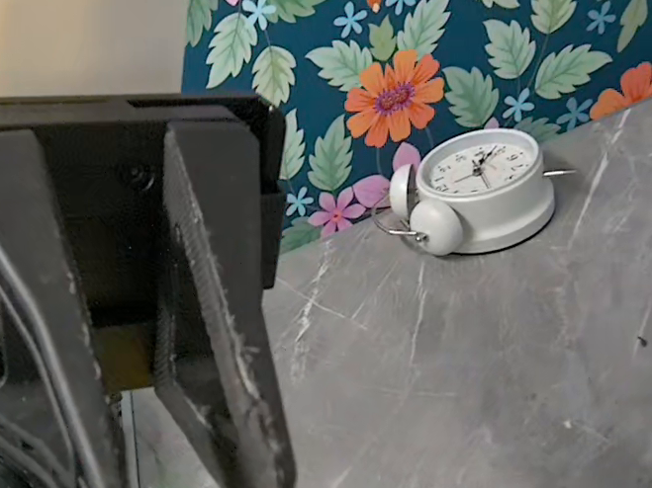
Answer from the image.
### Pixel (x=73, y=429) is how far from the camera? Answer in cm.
Around 9.4 centimeters.

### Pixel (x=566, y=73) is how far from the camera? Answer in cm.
Around 82.1 centimeters.

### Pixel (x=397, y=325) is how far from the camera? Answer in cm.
Around 59.7 centimeters.

